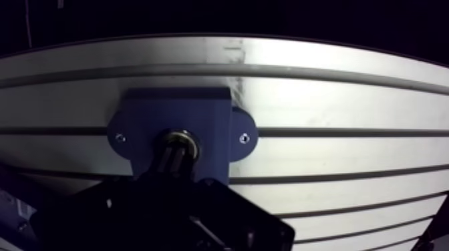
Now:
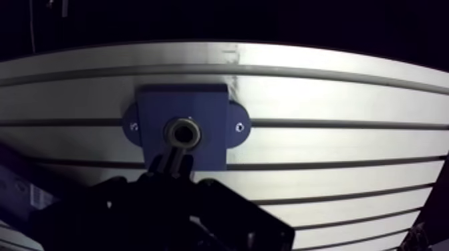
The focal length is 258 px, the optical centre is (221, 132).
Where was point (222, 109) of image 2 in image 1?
[224, 117]
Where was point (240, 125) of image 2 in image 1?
[245, 135]
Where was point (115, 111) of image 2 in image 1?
[99, 119]
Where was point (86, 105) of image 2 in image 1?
[68, 111]
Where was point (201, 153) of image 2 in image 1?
[201, 168]
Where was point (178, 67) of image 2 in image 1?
[171, 66]
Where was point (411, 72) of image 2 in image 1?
[432, 74]
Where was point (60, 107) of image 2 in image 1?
[40, 113]
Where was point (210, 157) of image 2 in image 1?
[211, 172]
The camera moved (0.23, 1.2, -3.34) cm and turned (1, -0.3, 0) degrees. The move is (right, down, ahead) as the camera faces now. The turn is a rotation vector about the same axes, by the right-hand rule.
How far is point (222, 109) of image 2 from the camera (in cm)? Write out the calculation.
In image 1: (224, 117)
Lens distortion: small
Without the rotation = (224, 117) rotated by (-1, 0.3, 0) degrees = (225, 122)
Shift in y = 122 - 109 = 13 px
Pixels from centre = 122 - 132 = -10 px
Depth = (focal length × move down - pixels from centre × move ahead) / shift = (258 × 1.2 - (-10) × (-3.34)) / 13 = (309.6 - 33.4) / 13 = 276.2 / 13 = 21.2 cm
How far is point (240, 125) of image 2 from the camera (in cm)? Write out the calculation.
In image 1: (245, 135)
Lens distortion: small
Without the rotation = (245, 135) rotated by (-1, 0.3, 0) degrees = (246, 140)
Shift in y = 140 - 125 = 15 px
Pixels from centre = 140 - 132 = 8 px
Depth = (focal length × move down - pixels from centre × move ahead) / shift = (258 × 1.2 - 8 × (-3.34)) / 15 = (309.6 - (-26.72)) / 15 = 336.32 / 15 = 22.4 cm
